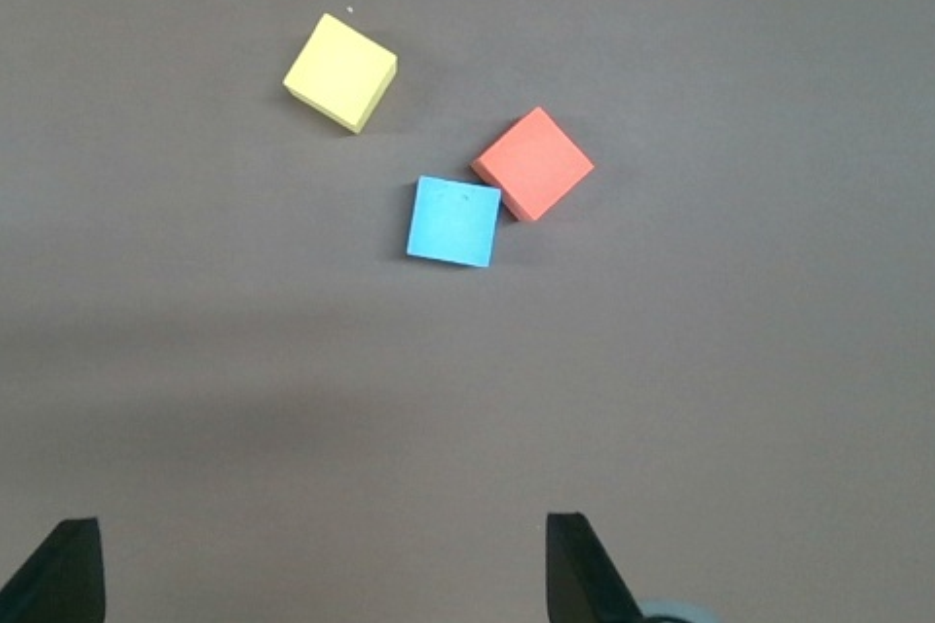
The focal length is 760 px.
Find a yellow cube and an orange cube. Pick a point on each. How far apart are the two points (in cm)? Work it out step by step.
Yellow cube: at (341, 74), depth ≈ 54.9 cm
Orange cube: at (536, 164), depth ≈ 55.0 cm
Offset in the image plane ≈ 15.6 cm
Depth offset = 55.0 - 54.9 = 0.1 cm
Distance = sqrt(offset in the image plane^2 + depth offset^2) = sqrt(15.6^2 + 0.1^2) = 15.6 cm
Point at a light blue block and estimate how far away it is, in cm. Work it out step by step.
Pixel: (454, 213)
Opposite edges: (447, 262), (460, 183)
Size in the image = sqrt((460 - 447)^2 + (262 - 183)^2) = 80 px
Real size ≈ 5.9 cm
Depth = focal length * real size / size in the image = 760 * 5.9 / 80 = 56.0 cm
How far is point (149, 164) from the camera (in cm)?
61.6
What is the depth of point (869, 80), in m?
0.598
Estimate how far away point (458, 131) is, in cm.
60.9
